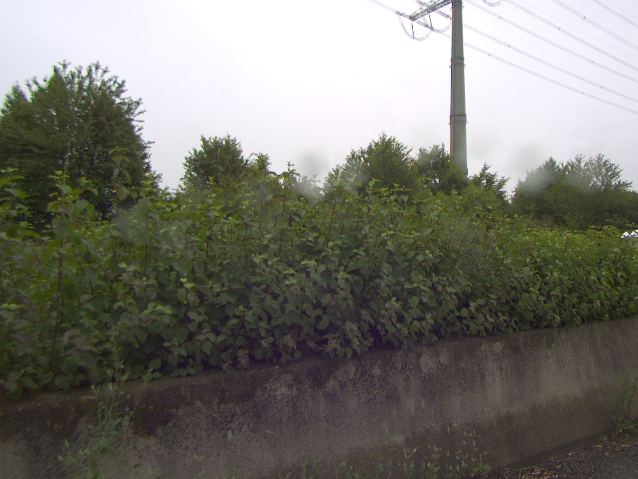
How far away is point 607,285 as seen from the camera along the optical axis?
3862 mm

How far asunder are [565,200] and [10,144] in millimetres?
46931

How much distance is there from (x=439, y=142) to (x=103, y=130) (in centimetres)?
2952

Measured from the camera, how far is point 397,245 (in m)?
3.01

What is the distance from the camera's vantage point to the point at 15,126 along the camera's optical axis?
23.6 metres

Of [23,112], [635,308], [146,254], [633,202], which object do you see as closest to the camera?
[146,254]

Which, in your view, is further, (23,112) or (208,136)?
(208,136)

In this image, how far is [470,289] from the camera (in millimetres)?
3219

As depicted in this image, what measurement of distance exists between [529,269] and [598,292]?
0.71m

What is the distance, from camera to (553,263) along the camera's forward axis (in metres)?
3.63

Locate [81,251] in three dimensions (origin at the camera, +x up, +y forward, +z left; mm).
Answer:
(-51, 2102, 1079)

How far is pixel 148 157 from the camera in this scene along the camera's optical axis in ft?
97.9

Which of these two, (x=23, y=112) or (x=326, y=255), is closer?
(x=326, y=255)

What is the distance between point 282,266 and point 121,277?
90cm

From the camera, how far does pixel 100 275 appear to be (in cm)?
224

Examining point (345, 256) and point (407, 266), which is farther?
point (407, 266)

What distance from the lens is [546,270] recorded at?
3611mm

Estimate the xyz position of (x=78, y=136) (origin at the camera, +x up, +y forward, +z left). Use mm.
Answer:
(5071, 23587, 12299)

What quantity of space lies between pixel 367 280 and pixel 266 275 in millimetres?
651

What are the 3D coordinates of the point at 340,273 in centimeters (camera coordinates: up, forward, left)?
(-20, 278, -13)

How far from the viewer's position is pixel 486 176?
44605mm

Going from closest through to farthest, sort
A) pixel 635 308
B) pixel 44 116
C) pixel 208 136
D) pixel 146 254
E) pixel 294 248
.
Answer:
pixel 146 254, pixel 294 248, pixel 635 308, pixel 44 116, pixel 208 136

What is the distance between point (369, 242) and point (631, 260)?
3.04 meters
